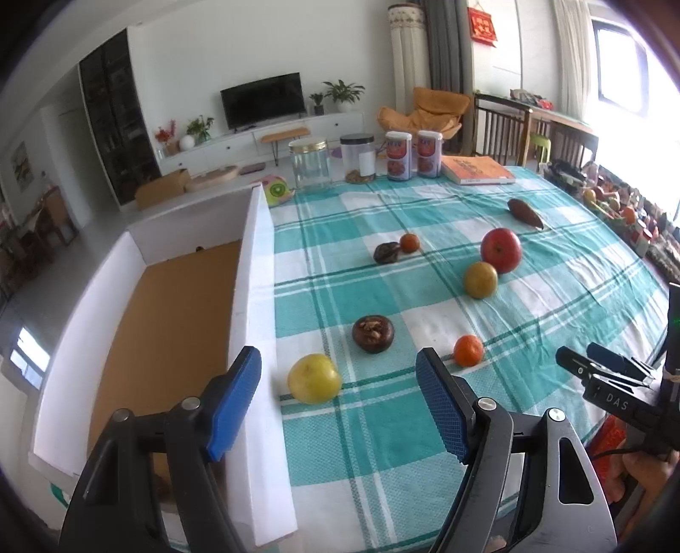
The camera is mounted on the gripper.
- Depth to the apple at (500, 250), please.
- About 31.6 cm
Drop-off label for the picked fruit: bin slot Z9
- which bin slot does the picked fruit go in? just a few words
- slot Z9
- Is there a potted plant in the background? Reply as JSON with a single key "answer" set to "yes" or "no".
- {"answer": "yes"}
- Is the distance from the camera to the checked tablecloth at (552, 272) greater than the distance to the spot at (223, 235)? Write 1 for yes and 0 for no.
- 0
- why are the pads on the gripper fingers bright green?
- The pads on the gripper fingers are blue, not green.
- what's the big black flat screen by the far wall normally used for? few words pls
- watching TV
